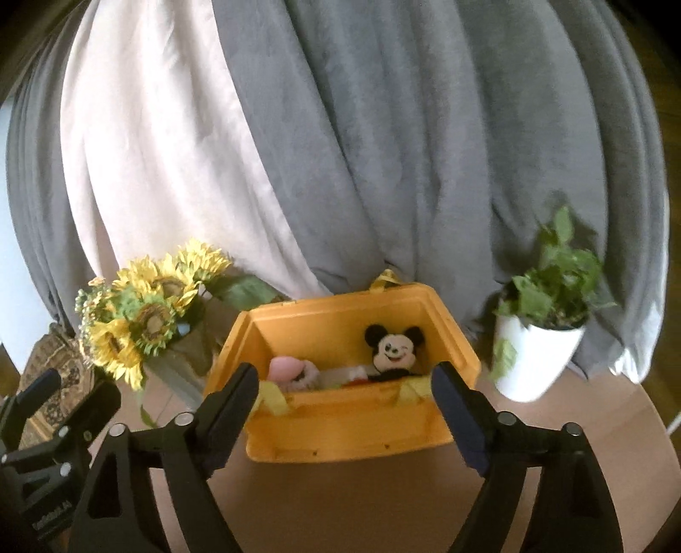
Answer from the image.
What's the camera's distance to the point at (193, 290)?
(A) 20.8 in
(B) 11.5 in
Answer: (B) 11.5 in
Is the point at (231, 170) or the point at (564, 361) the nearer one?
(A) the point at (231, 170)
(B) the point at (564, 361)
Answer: (B) the point at (564, 361)
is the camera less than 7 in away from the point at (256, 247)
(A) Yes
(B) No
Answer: (B) No
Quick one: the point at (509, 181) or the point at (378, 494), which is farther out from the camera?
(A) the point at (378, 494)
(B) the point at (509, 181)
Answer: (B) the point at (509, 181)
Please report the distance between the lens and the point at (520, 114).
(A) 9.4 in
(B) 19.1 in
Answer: (A) 9.4 in
